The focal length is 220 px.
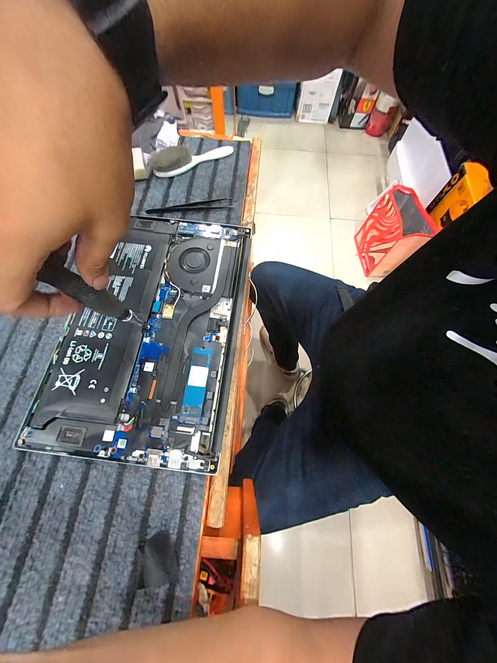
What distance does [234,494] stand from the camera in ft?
1.253

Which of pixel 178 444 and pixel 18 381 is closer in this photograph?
pixel 178 444

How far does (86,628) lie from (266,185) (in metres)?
1.792

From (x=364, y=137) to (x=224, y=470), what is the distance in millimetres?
2455

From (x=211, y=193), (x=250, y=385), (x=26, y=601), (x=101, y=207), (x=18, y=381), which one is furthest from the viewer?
(x=250, y=385)

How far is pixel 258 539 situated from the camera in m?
0.222

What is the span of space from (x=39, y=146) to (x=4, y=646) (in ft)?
1.219

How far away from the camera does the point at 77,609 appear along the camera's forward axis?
0.198 meters

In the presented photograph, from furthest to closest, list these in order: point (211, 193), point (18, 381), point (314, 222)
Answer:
1. point (314, 222)
2. point (211, 193)
3. point (18, 381)

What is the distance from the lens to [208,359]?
0.866 ft

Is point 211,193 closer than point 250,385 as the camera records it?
Yes

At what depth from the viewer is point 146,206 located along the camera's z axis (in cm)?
35.7

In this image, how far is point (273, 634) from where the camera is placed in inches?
6.86

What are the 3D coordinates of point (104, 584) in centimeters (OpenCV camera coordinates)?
(-13.2, 23.2, 20.4)

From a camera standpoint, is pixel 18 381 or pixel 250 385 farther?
pixel 250 385

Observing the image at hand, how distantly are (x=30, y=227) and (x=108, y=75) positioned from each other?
71 millimetres

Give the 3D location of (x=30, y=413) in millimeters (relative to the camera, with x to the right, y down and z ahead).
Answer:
(-234, 88, 240)

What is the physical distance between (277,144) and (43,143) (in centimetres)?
203.2

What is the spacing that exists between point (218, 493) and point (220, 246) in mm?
302

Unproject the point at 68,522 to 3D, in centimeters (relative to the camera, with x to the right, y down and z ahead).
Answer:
(-17.6, 18.7, 21.9)

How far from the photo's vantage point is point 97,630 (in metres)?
0.192

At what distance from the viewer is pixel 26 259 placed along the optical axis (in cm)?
11.2

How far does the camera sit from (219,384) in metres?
0.258
